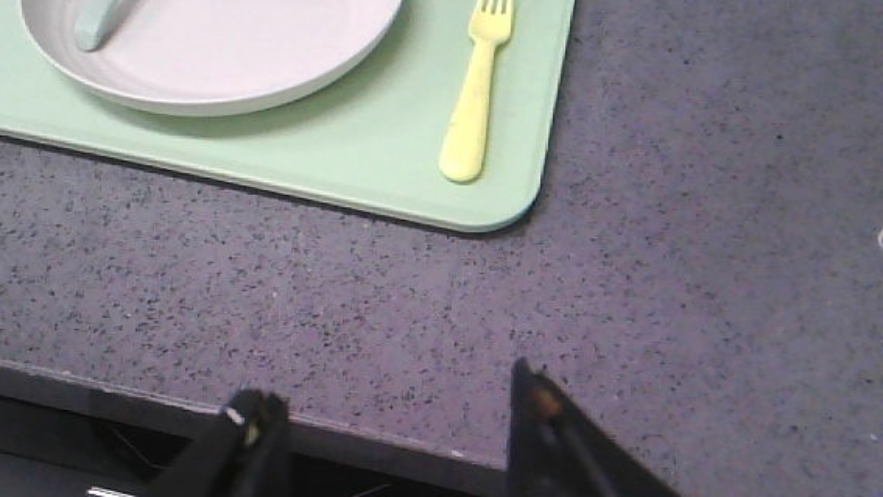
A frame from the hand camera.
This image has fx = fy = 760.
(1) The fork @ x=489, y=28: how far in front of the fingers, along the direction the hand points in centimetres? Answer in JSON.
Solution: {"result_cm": 37.9}
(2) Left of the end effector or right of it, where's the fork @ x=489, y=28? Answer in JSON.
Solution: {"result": "right"}
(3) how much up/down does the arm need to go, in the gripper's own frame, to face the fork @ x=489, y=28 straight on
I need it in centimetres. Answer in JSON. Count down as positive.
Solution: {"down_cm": -2.2}
